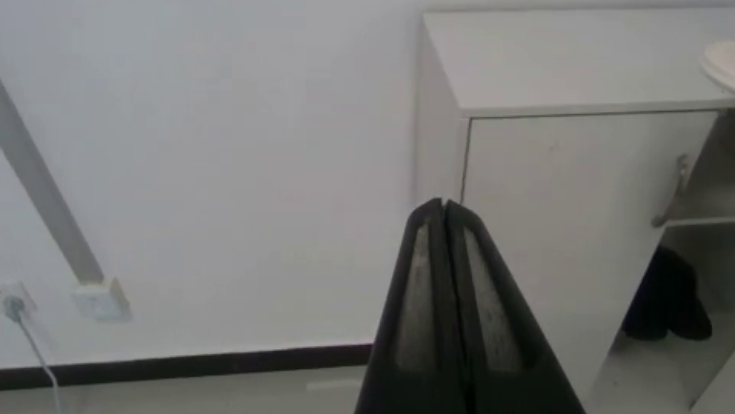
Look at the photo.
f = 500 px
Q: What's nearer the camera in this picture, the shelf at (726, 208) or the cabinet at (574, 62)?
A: cabinet
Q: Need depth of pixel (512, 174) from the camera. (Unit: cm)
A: 42.2
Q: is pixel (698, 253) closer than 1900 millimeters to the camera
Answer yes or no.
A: yes
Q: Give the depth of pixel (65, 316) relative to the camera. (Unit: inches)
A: 35.2
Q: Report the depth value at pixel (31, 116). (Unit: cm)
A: 65.9
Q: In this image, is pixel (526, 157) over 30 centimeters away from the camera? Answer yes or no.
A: yes
